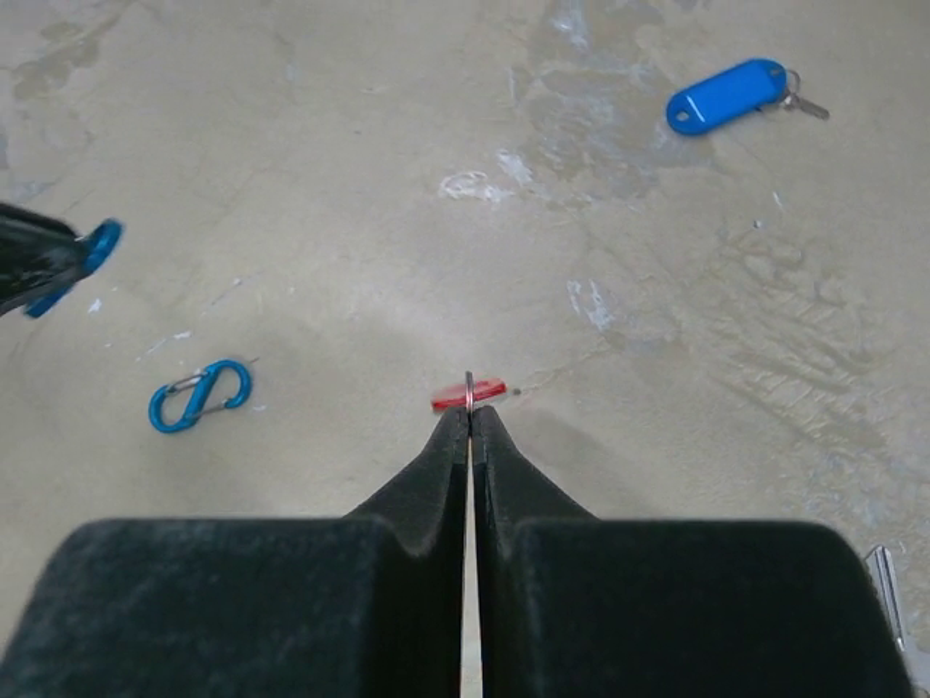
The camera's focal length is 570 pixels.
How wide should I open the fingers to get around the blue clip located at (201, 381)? 1.9 centimeters
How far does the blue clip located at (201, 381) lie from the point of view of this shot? 25.7 centimeters
